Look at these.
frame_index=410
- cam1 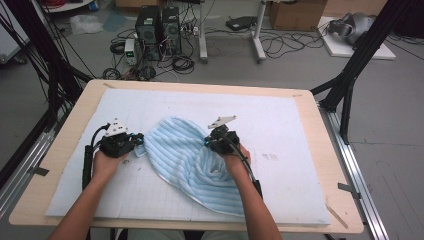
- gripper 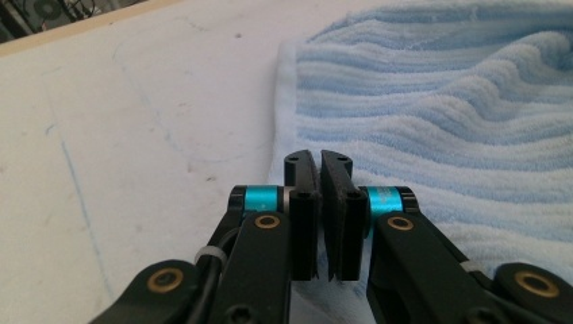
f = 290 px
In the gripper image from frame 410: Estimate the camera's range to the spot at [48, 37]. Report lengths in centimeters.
roughly 25.7 cm
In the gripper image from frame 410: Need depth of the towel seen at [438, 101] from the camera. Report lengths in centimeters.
roughly 15.7 cm
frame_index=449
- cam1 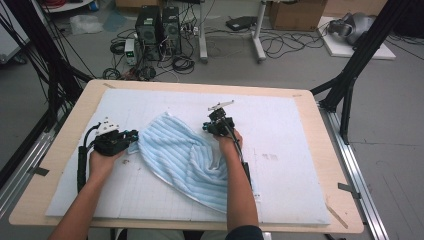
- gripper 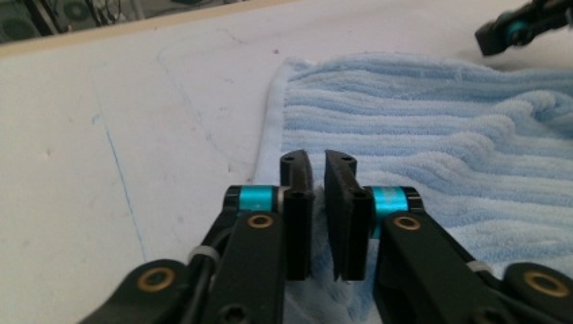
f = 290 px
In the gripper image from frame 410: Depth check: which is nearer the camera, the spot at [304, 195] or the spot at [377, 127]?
the spot at [304, 195]
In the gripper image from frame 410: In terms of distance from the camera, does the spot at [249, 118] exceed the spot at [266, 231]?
yep
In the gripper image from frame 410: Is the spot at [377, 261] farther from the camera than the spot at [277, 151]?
nope
